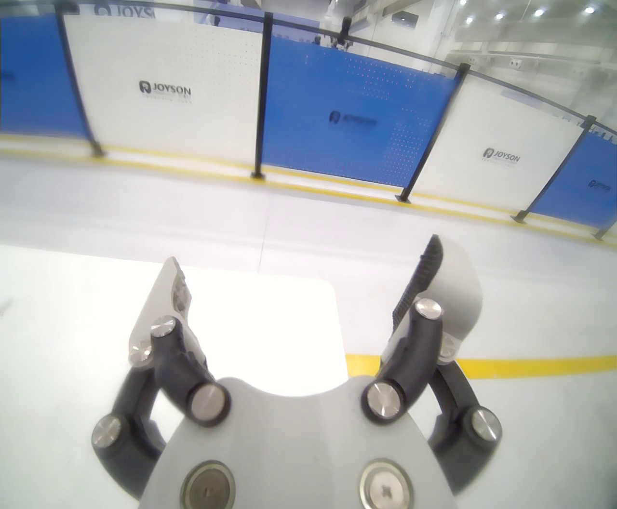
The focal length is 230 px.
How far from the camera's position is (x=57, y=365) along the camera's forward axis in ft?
0.971

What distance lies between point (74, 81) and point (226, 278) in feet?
7.758

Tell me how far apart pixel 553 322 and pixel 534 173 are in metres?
1.614

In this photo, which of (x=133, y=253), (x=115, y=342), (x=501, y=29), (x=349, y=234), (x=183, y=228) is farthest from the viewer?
(x=501, y=29)

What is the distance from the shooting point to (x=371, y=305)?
1.256 m

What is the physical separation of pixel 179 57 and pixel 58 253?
1.801 meters

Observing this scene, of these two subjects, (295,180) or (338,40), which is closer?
(338,40)

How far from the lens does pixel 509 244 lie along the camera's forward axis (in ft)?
6.449

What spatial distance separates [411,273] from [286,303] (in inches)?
50.73

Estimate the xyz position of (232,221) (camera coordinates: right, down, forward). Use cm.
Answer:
(-49.4, -15.0, 158.1)

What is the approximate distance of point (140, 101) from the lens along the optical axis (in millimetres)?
1738

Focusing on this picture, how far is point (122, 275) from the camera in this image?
425mm

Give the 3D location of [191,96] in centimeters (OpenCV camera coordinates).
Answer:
(-87.4, -113.4, 172.8)

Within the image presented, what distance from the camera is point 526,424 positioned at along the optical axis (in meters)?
0.912

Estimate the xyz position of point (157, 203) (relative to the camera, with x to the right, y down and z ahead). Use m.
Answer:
(-1.033, -0.282, 1.595)

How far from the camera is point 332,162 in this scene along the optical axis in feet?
6.824

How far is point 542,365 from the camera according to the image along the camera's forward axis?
113.3 cm

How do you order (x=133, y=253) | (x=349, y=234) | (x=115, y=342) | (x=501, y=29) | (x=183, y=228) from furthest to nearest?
1. (x=501, y=29)
2. (x=349, y=234)
3. (x=183, y=228)
4. (x=133, y=253)
5. (x=115, y=342)

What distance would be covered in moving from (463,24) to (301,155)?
1984 mm

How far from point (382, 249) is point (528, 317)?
1007 mm

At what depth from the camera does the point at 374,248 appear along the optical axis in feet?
5.305

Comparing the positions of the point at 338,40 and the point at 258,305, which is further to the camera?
the point at 338,40

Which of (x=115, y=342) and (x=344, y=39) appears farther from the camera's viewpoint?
(x=344, y=39)
